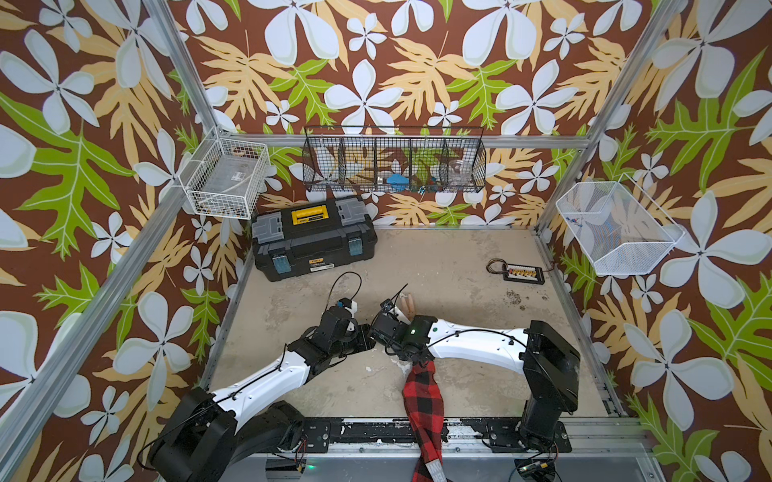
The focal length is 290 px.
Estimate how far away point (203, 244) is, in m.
0.902
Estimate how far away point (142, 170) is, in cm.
66.0
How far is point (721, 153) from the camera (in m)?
0.578
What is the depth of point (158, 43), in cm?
71.9
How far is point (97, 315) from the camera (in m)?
0.521
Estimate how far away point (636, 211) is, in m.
0.780
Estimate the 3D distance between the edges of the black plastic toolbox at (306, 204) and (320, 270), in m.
0.241
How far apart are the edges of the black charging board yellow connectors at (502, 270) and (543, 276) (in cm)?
14.6
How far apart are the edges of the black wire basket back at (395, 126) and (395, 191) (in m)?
0.212
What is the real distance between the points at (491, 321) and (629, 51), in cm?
83.3
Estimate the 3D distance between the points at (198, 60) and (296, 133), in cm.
29.6
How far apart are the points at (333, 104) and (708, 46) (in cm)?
87.1
